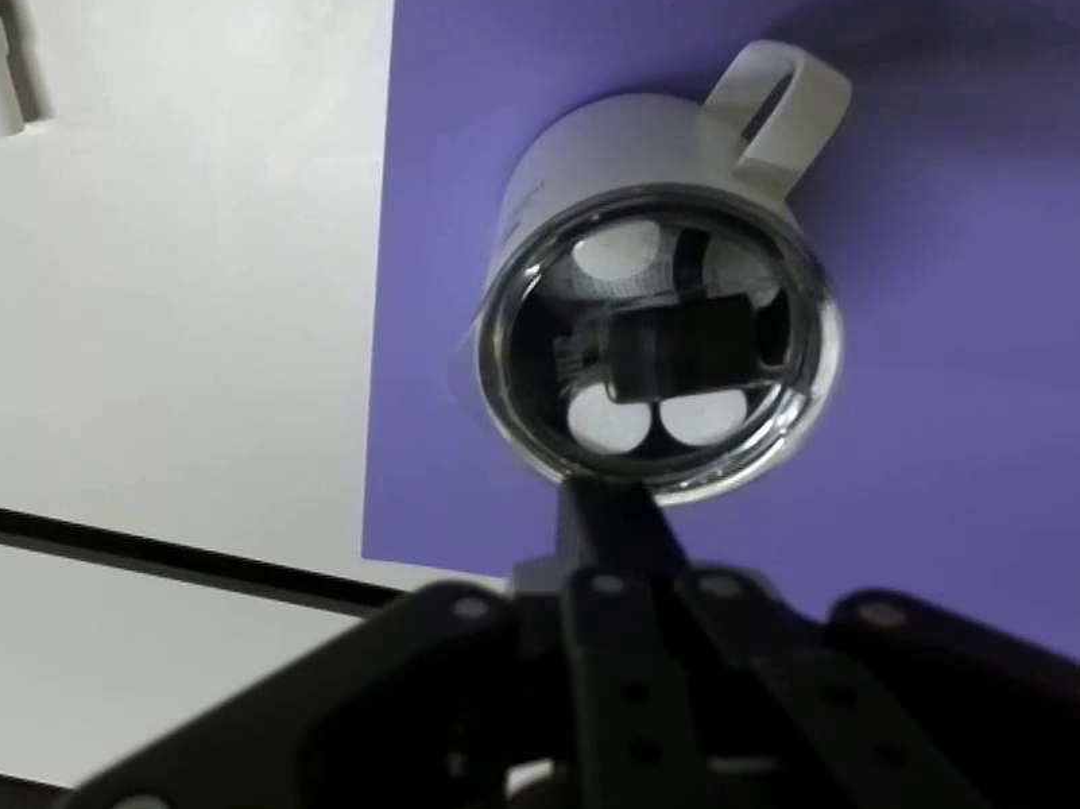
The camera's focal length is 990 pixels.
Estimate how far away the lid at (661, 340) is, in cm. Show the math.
Real size ~ 8.4 cm
Edge pixels: (483, 305), (835, 374)
Size in the image = sqrt((835 - 483)**2 + (374 - 305)**2) = 359 px
Depth = focal length * real size / size in the image = 990 * 8.4 / 359 = 23.2 cm
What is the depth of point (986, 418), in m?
0.335
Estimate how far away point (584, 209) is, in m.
0.219
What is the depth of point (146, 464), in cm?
39.3
